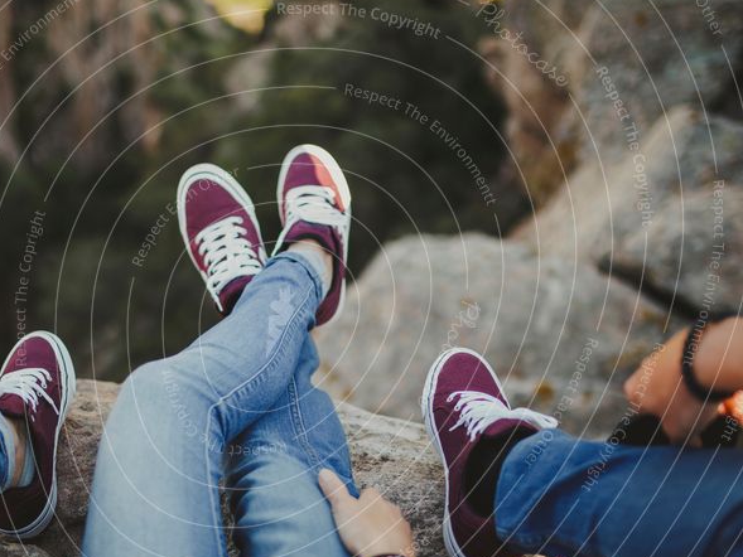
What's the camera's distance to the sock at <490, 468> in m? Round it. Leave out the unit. 0.85
